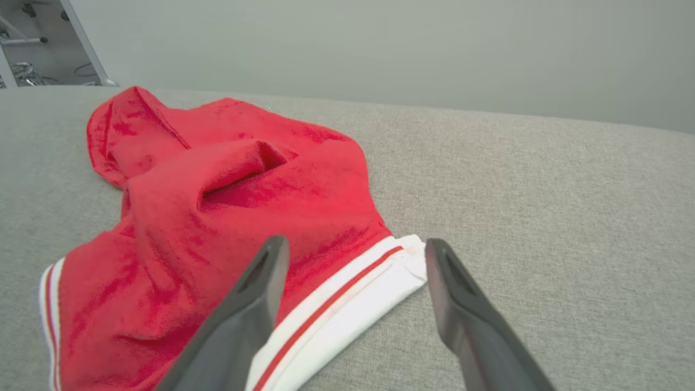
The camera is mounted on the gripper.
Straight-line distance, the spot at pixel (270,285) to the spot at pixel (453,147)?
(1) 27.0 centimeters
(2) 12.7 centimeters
1
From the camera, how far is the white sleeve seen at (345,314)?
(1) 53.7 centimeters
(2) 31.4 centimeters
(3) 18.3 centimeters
3
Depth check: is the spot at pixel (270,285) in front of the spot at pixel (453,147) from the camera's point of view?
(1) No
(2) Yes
2
